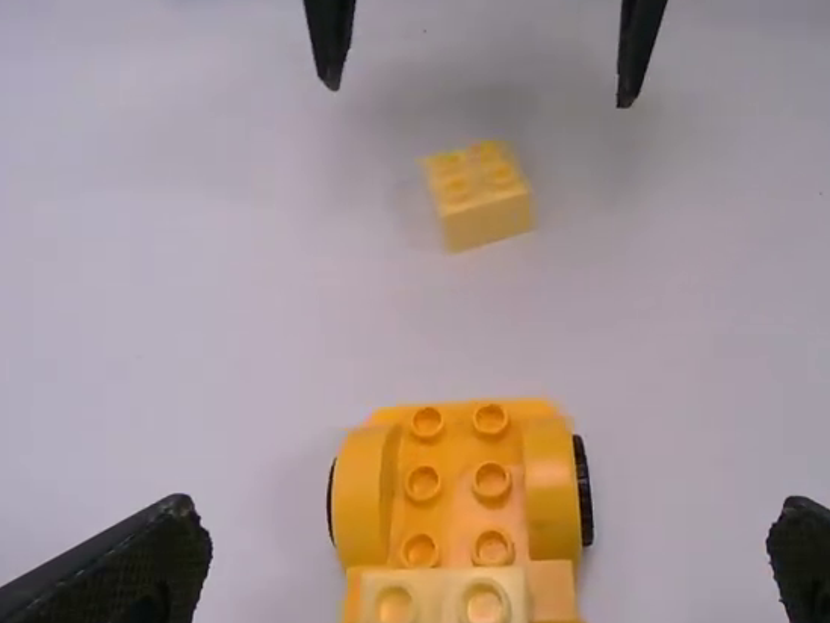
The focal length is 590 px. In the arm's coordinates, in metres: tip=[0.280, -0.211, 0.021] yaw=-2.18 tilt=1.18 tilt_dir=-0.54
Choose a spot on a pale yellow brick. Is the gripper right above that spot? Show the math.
Pale yellow brick: pixel (442, 619)
Going straight down, the gripper lands at: (503, 572)
Error right in the image ≈ -0.012 m
Error up in the image ≈ -0.007 m
Image right, in the arm's axes = (cos(yaw), sin(yaw)) = (cos(-2.18), sin(-2.18)) = (-0.572, -0.820)
Image up, in the arm's axes = (-sin(yaw), cos(yaw)) = (0.820, -0.572)
Move = error right × image right + error up × image up = -0.012 × (-0.572, -0.820) + (-0.007) × (0.820, -0.572) = (0.001, 0.014) m
New position = tip + move = (0.280, -0.211) + (0.001, 0.014) = (0.281, -0.197) m
Length of the move = √(0.001² + 0.014²) = 0.014 m
Lined up (within 0.02 m)? 0.014 < 0.02, so yes
